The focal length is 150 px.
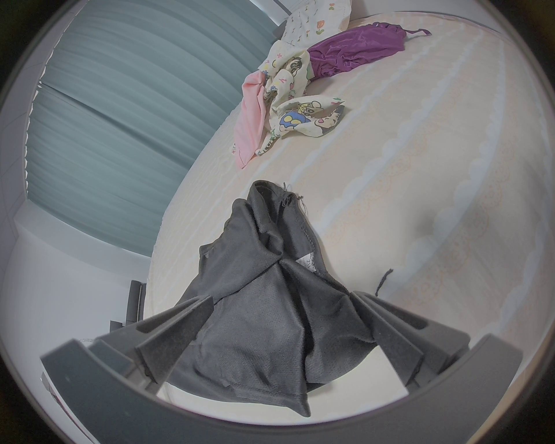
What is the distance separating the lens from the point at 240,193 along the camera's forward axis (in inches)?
10.35

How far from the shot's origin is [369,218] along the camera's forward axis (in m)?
0.109

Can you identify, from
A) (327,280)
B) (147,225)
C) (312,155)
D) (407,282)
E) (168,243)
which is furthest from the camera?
(147,225)

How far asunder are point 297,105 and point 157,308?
75.3 centimetres

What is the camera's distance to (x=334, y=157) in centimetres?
15.4

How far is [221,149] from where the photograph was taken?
532 millimetres

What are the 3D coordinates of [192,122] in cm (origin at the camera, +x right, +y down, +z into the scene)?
(-78.2, -92.6, 110.9)

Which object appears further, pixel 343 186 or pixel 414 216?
pixel 343 186

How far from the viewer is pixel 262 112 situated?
0.218 m

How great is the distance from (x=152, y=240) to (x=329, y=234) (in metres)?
2.547

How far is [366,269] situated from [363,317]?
0.037 metres

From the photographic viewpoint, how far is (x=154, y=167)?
1233 mm

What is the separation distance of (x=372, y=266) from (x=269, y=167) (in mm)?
198

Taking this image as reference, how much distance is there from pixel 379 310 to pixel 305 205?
118mm

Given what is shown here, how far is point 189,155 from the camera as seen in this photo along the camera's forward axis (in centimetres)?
131.2

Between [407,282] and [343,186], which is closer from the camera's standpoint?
[407,282]

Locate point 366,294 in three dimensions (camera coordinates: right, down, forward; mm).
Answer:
(54, 43, 76)

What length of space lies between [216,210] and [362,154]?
0.956 ft

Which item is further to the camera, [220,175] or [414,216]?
[220,175]

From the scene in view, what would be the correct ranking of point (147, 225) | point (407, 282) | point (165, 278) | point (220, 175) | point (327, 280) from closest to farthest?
point (407, 282)
point (327, 280)
point (220, 175)
point (165, 278)
point (147, 225)

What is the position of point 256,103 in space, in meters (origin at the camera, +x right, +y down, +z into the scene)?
(-0.034, -0.201, 0.211)

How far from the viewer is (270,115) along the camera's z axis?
8.82 inches

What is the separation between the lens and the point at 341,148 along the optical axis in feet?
0.499
